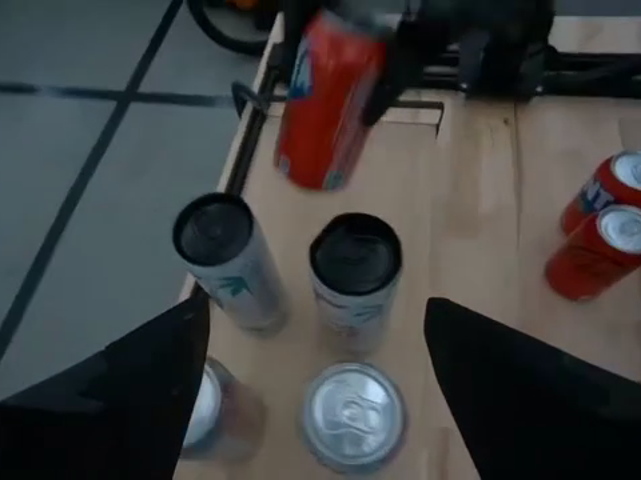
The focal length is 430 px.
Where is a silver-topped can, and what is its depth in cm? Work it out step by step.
Location: (353, 414)
Edges: (302, 417), (405, 417)
Size in the image = 405 - 302 = 103 px
Physical size ≈ 5.7 cm
Depth = focal length × physical size / size in the image = 430 × 5.7 / 103 = 23.8 cm
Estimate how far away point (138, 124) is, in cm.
196.7
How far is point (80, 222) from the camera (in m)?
1.734
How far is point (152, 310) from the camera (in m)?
1.504
